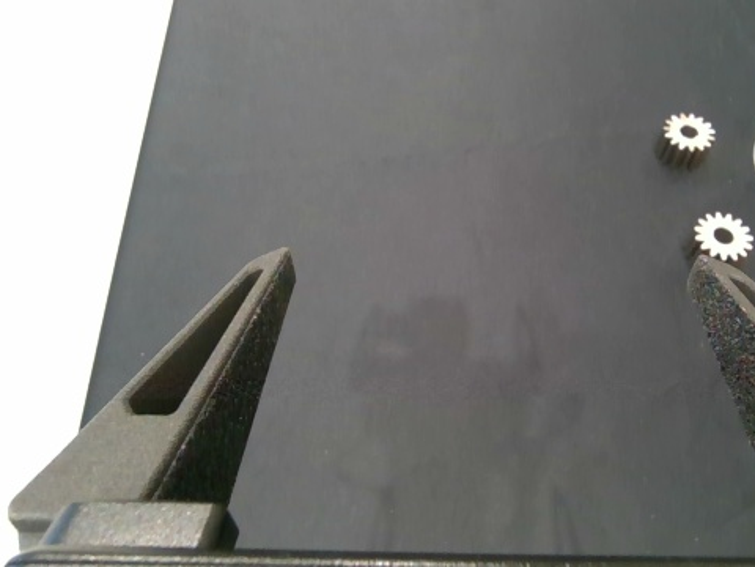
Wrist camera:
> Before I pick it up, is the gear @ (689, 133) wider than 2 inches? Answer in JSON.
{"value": false}
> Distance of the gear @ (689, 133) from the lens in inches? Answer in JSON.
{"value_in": 16.9}
